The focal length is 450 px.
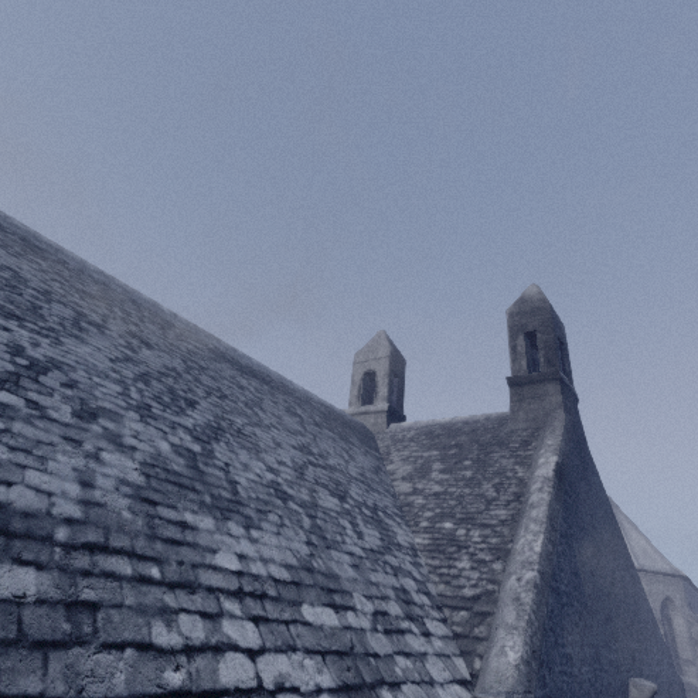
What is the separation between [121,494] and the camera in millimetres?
3920

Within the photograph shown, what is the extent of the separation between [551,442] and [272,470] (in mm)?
6858

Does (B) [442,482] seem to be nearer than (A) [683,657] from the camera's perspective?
Yes

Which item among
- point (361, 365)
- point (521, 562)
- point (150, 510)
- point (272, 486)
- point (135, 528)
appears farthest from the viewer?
point (361, 365)

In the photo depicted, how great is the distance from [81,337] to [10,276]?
1.46 metres

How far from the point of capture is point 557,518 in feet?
27.5

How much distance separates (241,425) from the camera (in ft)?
24.3

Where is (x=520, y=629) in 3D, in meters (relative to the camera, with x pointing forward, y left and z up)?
(6.09, -2.11, -3.50)

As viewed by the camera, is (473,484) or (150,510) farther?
(473,484)

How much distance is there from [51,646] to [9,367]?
278cm

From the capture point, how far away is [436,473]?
11.3 m

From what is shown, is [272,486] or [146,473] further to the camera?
[272,486]

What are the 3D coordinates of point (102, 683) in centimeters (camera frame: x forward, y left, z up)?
(257, 140, -189)

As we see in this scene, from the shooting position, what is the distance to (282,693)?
3502mm

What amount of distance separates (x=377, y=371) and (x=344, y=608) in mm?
11988

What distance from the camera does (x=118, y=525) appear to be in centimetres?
360

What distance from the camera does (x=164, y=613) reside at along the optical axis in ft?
10.7

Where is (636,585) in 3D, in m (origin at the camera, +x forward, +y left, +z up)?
(13.15, -7.59, -6.27)

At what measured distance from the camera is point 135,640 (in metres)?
2.92

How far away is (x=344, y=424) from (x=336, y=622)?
29.4 ft

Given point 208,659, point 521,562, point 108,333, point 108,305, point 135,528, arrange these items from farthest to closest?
point 108,305 → point 521,562 → point 108,333 → point 135,528 → point 208,659

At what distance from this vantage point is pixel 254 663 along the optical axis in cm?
353

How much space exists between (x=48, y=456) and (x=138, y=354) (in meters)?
3.44
